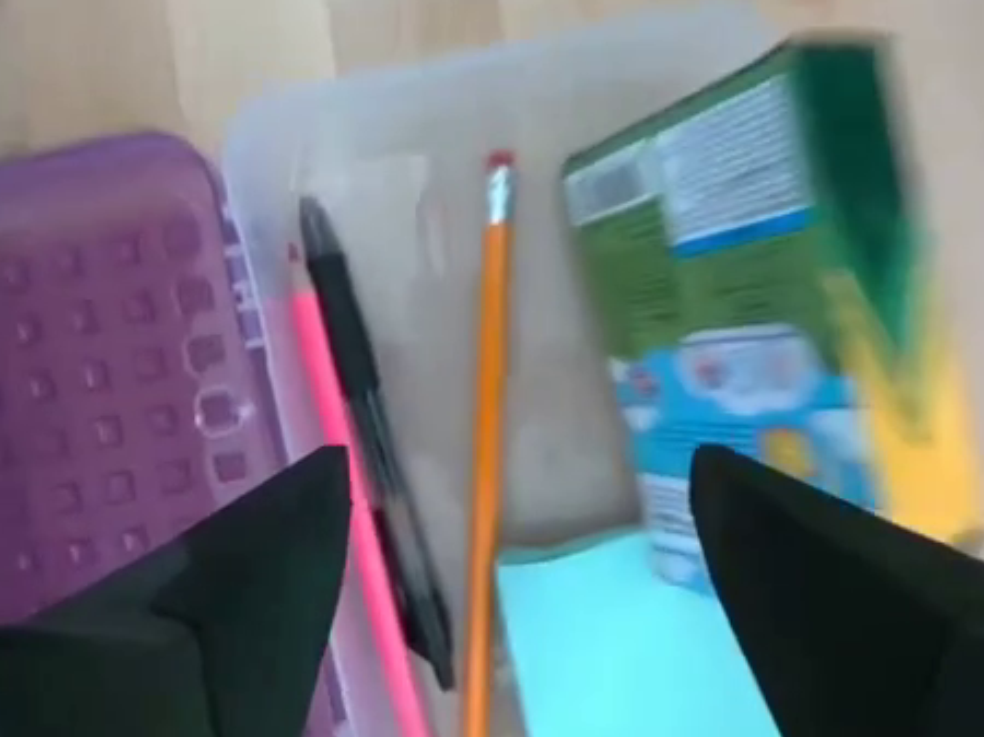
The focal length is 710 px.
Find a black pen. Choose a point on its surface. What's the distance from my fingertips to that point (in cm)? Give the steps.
Where the fingertips would meet: at (526, 481), depth ≈ 11.0 cm
Black pen: at (355, 361), depth ≈ 18.5 cm
Ahead = object depth − fingertip depth = 18.5 − 11.0 = 7.5 cm
Right of the fingertips ≈ -3.8 cm
Down from the fingertips ≈ -1.8 cm
Distance = √(ahead² + right² + down²) = √(7.5² + (-3.8)² + (-1.8)²) = 8.6 cm
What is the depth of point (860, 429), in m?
0.12
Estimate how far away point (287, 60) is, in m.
0.20
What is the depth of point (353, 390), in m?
0.19
